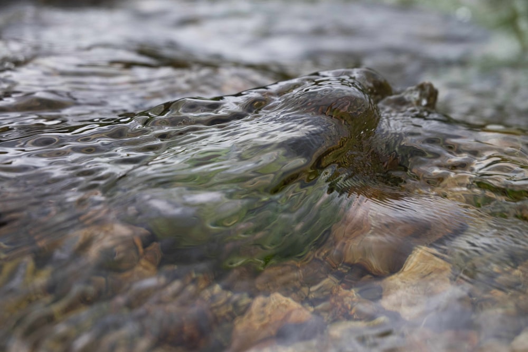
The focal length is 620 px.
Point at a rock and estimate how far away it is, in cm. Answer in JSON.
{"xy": [420, 285], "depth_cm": 48.0}
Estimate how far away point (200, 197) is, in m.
0.503
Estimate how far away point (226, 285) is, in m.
0.471
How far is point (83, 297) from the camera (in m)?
0.442
